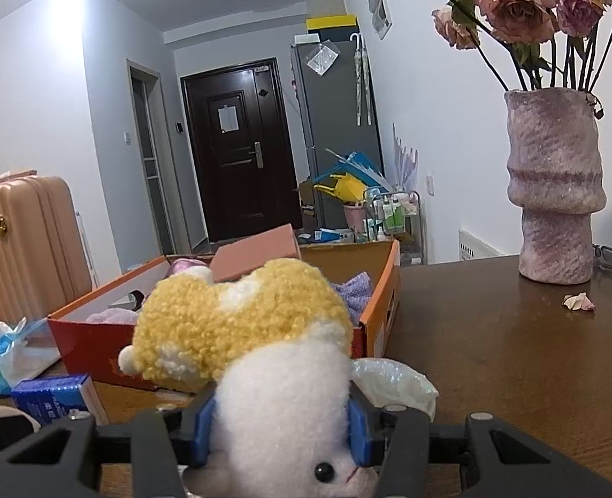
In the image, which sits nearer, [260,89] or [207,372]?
[207,372]

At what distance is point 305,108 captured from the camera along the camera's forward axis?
287.3 cm

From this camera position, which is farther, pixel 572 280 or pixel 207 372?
pixel 572 280

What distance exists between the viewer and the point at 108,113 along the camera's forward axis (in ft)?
8.85

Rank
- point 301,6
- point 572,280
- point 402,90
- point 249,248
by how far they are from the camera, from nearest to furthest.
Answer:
point 249,248, point 572,280, point 402,90, point 301,6

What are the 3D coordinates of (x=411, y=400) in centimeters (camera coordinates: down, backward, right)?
(7.9, -19.7, 5.8)

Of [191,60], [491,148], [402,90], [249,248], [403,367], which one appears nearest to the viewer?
[403,367]

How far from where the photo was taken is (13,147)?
2.42 meters

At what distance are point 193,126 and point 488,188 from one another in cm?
416.5

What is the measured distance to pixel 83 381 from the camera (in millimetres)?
245

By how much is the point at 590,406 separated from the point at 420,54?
1.62 metres

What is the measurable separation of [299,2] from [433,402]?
15.373 ft

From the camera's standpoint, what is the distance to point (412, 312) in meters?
0.42

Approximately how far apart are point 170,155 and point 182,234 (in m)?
0.85

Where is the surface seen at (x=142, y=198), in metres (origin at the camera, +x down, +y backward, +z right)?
(-0.457, -3.216, -1.398)

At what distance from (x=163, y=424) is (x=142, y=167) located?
11.790 feet

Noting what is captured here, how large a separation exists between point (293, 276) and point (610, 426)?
0.24 meters

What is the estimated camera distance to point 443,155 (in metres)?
1.51

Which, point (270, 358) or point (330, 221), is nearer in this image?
point (270, 358)

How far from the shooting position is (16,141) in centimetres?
240.7

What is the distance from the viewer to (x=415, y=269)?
0.56 meters

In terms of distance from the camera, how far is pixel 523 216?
47.0 cm

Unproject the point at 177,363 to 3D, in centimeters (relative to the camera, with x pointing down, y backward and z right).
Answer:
(4.4, -14.4, -5.0)
